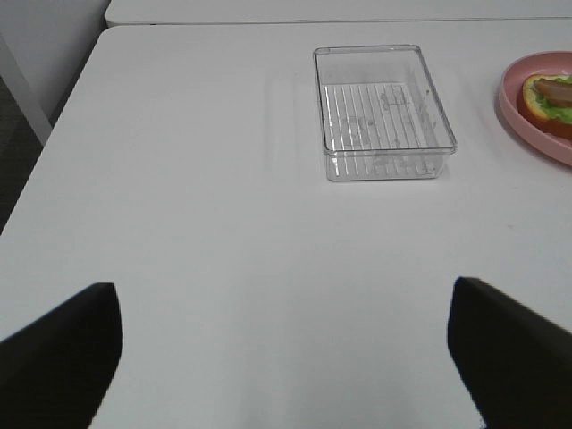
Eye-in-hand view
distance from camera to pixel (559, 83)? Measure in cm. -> 53.0
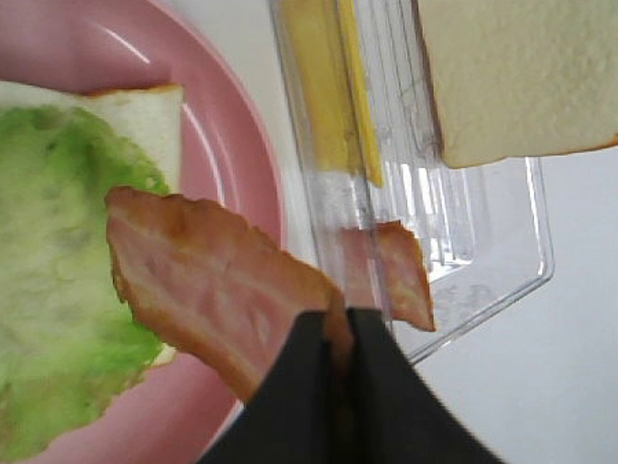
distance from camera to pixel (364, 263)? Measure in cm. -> 30.8
